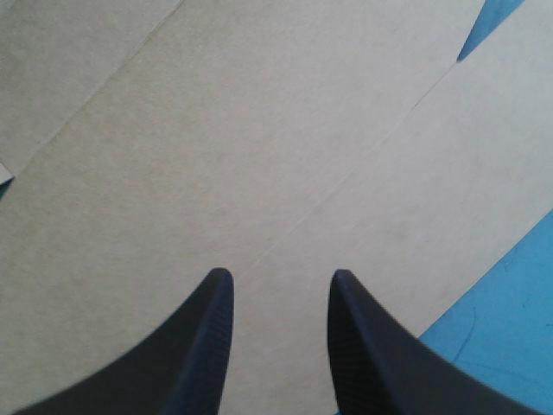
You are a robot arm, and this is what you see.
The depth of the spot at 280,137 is 30.6 centimeters.
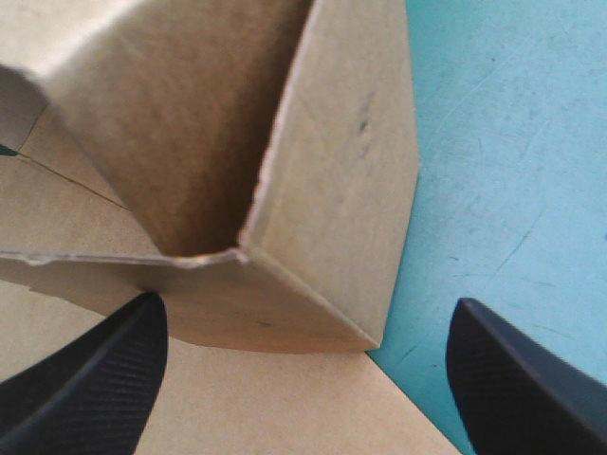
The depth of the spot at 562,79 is 26.4 centimeters.
